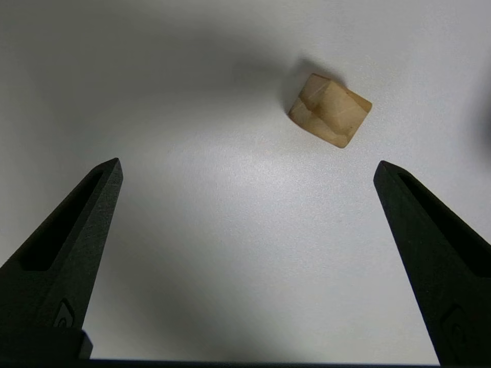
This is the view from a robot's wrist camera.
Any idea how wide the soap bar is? ~1.3 inches
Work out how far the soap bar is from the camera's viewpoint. ~6.2 inches
